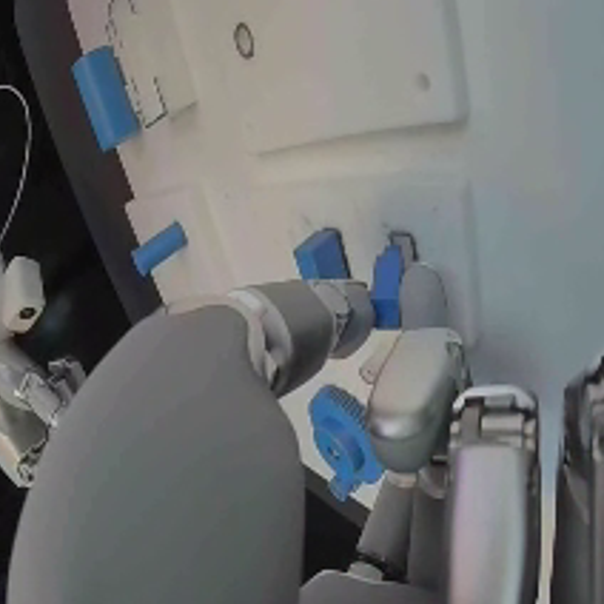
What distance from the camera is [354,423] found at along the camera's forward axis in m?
0.213

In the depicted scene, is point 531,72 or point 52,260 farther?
point 52,260

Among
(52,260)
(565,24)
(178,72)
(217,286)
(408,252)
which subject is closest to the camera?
(565,24)

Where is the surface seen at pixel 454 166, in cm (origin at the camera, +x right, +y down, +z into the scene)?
(4.9, -3.6, 11.8)

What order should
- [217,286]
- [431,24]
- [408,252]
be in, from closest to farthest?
[431,24], [408,252], [217,286]

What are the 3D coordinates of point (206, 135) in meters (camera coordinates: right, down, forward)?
(-0.056, -0.078, 0.218)

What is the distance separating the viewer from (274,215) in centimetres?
19.5

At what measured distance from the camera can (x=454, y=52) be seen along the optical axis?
0.099 metres

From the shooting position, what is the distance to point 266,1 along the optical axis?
0.446 feet

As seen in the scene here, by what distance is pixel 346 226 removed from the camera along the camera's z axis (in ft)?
0.518

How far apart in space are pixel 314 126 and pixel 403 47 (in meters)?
0.047

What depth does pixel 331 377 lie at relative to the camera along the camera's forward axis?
232mm

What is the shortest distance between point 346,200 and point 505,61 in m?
0.075

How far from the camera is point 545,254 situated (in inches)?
4.22

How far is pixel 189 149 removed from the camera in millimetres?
239

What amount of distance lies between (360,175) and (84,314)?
758 mm

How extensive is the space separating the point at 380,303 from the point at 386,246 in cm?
2.3

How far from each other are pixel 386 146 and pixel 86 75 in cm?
23.8

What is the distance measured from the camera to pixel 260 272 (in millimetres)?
234

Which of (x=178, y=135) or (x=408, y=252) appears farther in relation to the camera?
(x=178, y=135)

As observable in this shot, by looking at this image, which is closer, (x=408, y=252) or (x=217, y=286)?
(x=408, y=252)

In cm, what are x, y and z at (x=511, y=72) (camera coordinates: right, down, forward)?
(5.7, -5.3, 9.2)

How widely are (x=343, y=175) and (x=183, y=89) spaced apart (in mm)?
112
